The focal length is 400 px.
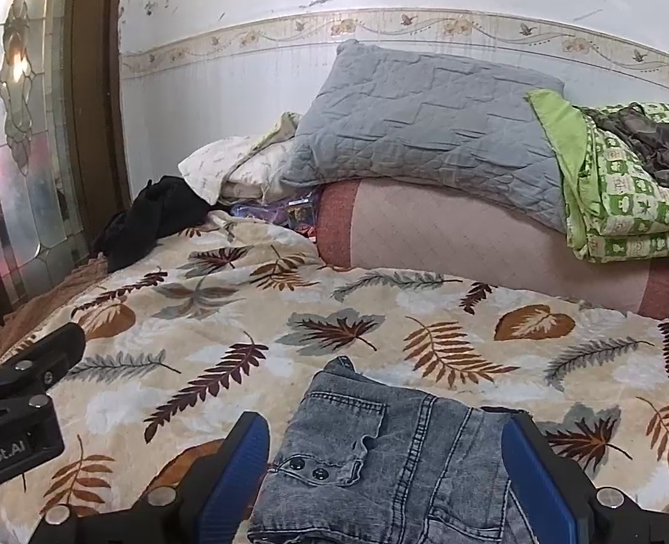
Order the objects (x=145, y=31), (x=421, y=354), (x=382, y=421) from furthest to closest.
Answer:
(x=145, y=31), (x=421, y=354), (x=382, y=421)

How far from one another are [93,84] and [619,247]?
1551 millimetres

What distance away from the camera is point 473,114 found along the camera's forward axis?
2.334 ft

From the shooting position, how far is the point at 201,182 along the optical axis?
907 mm

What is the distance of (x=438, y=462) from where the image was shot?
333mm

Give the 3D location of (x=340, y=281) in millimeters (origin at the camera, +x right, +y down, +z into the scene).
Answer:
(11, 18, 755)

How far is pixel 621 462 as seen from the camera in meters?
0.33

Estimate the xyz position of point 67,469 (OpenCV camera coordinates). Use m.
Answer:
(-0.322, 0.214, 0.337)

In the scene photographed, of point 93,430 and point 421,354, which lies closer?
point 93,430

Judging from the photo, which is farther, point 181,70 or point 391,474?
point 181,70

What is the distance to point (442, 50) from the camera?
859 millimetres

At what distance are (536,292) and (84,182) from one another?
1.39m

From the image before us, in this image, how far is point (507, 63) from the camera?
0.81 metres

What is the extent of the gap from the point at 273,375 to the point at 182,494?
439mm

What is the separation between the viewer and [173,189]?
91.7cm

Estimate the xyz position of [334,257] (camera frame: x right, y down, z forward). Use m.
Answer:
(0.000, -0.032, 0.850)

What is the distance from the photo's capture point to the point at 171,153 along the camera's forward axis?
1.30 metres

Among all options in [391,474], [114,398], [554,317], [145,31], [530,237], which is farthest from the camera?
[145,31]

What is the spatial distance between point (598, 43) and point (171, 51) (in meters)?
1.30

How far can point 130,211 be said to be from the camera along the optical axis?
2.868 feet

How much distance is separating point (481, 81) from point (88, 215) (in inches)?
49.93

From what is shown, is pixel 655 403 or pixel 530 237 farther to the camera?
pixel 530 237

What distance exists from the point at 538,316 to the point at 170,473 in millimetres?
618
